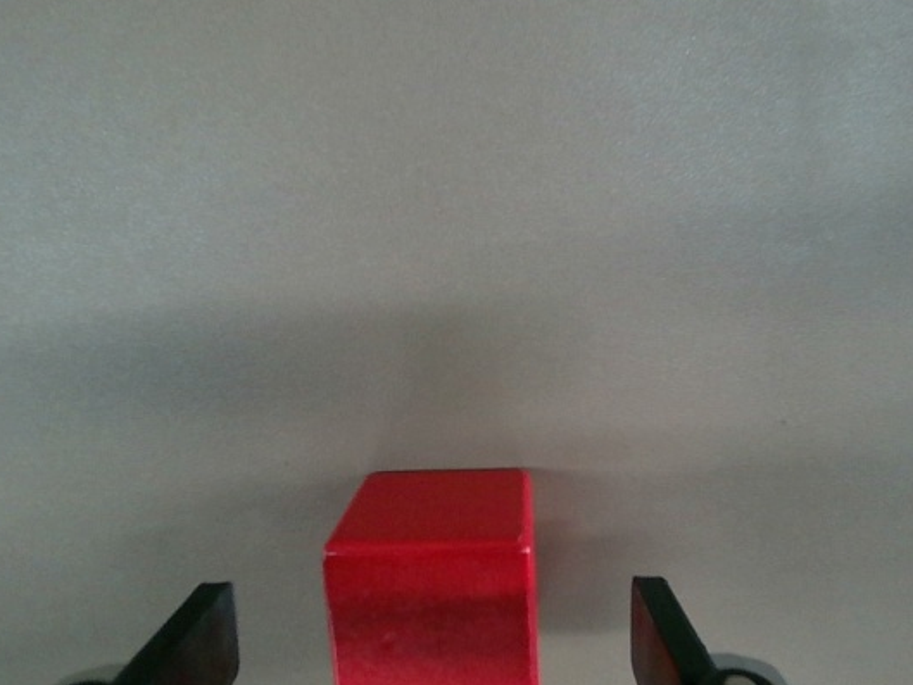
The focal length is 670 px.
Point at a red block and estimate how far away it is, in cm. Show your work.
Pixel: (430, 558)
Opposite edges: (329, 603), (536, 599)
Apparent size = √((536 − 329)² + (603 − 599)²) = 207 px
Real size ≈ 4.9 cm
Distance from the camera = focal length × real size / apparent size = 670 × 4.9 / 207 = 15.9 cm
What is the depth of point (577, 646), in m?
0.205
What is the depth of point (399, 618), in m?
0.156
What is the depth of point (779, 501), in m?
0.194
